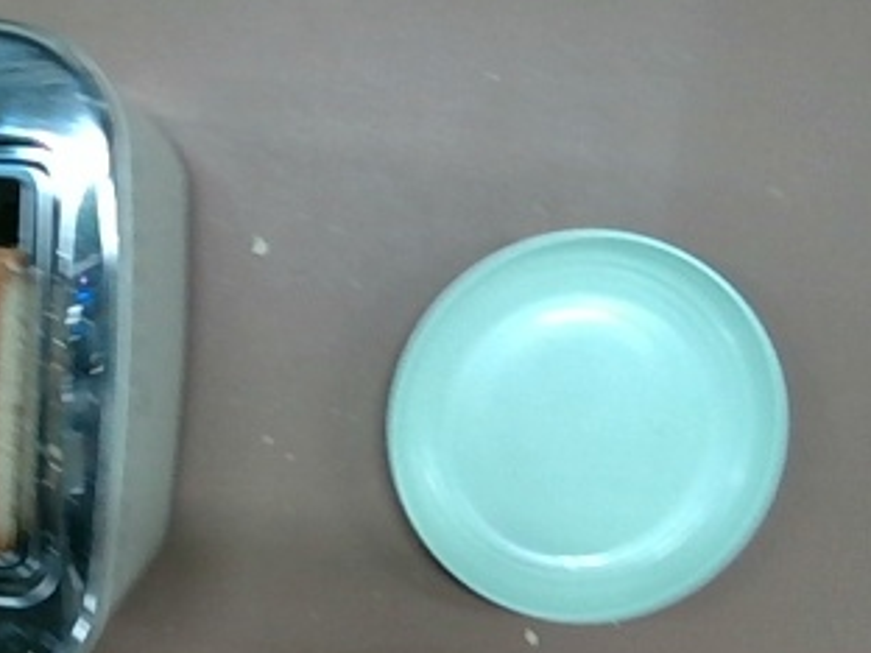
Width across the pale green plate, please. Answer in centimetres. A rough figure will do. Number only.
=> 20
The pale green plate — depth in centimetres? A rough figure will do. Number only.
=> 56
